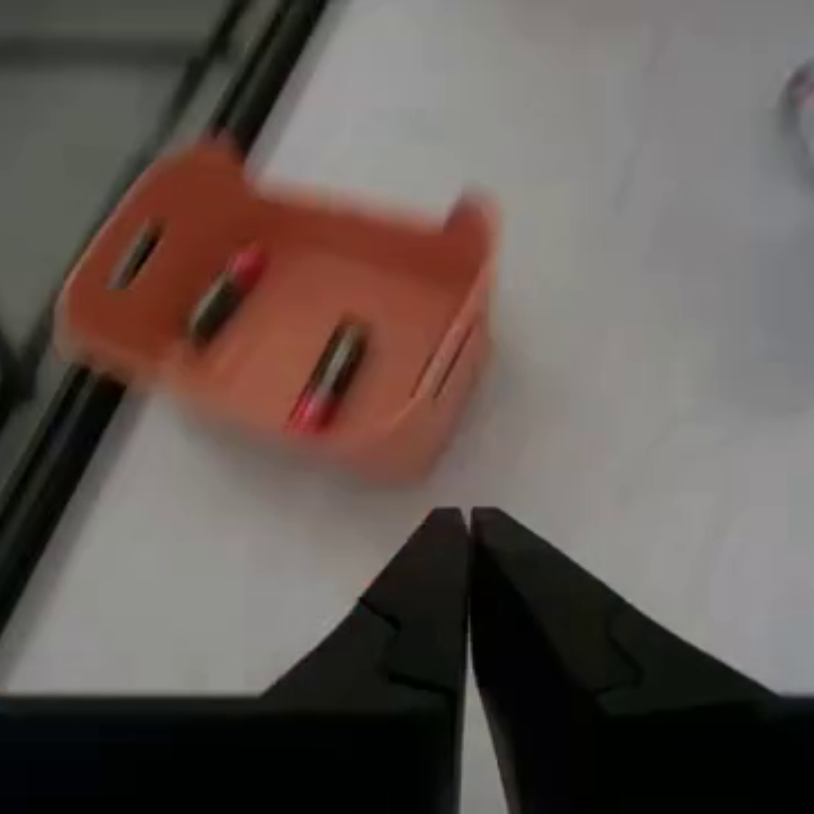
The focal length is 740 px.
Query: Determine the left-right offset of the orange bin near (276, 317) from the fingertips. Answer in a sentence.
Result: Measured left/right from the fingertips, the orange bin near (276, 317) sits 61 mm to the left.
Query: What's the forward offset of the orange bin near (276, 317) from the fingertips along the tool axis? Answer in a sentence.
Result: The axial distance from the jaws to the orange bin near (276, 317) is 212 mm.
